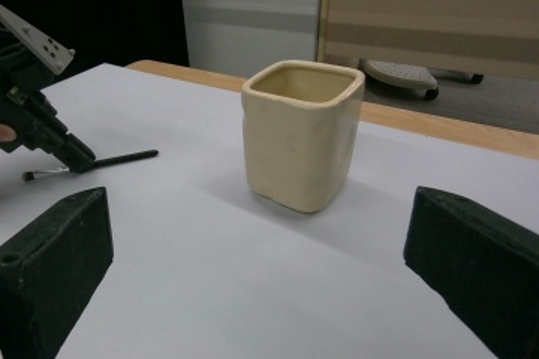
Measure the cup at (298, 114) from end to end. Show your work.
Actual span ≈ 12.8 cm
Endpoints: (283, 205), (307, 62)
Span in pixels = √((307 − 283)² + (205 − 62)²) = 145 px
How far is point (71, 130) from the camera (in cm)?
45.3
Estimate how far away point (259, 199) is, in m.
0.309
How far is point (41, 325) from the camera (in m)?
0.061
